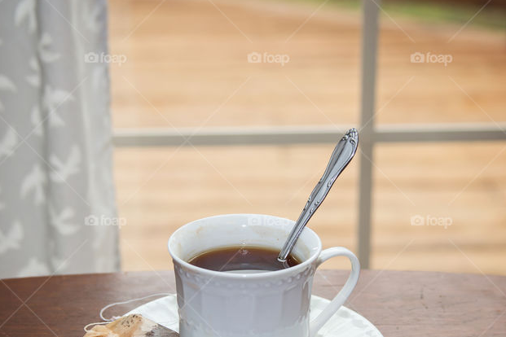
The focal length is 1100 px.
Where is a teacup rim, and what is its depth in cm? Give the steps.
Pixel: (248, 275)
Endpoints: (168, 249), (319, 251)
Apparent span = sqrt((319 - 168)^2 + (251 - 249)^2) = 151 px
True span ≈ 7.7 cm
Distance from the camera = focal length * true span / apparent span = 1100 * 7.7 / 151 = 56.1 cm
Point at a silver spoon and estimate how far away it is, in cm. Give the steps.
Pixel: (323, 188)
Endpoints: (279, 260), (355, 129)
Apparent span = sqrt((355 - 279)^2 + (260 - 129)^2) = 151 px
True span ≈ 8.2 cm
Distance from the camera = focal length * true span / apparent span = 1100 * 8.2 / 151 = 59.7 cm
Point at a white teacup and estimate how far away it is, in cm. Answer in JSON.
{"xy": [248, 302], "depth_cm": 55.2}
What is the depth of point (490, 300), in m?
0.675
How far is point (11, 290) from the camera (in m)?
0.689
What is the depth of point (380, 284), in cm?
69.7
